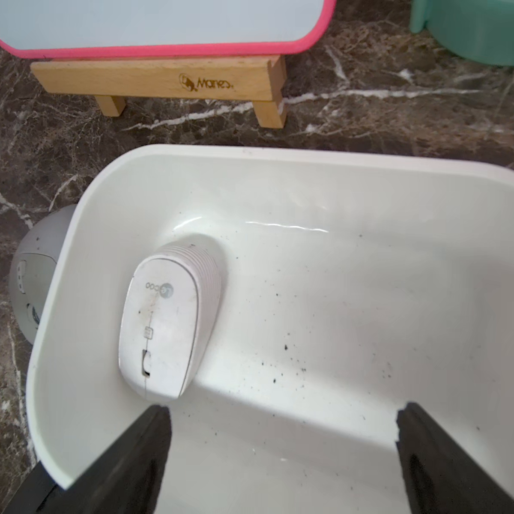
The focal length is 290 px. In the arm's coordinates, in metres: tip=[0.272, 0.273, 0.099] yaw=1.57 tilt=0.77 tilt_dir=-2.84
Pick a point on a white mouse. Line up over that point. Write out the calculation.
White mouse: at (174, 290)
Where the gripper would land: (318, 385)
Gap right in the image ~ -0.084 m
Gap up in the image ~ 0.052 m
Image right, in the arm's axes = (cos(yaw), sin(yaw)) = (cos(1.57), sin(1.57)) = (0.001, 1.000)
Image up, in the arm's axes = (-sin(yaw), cos(yaw)) = (-1.000, 0.001)
Move = gap right * image right + gap up * image up = -0.084 * (0.001, 1.000) + 0.052 * (-1.000, 0.001) = (-0.052, -0.084) m
New position = tip + move = (0.272, 0.273) + (-0.052, -0.084) = (0.220, 0.189) m
Length of the move = sqrt((-0.052)**2 + (-0.084)**2) = 0.099 m
Already lined up (within 0.02 m)? 0.099 >= 0.02, so no
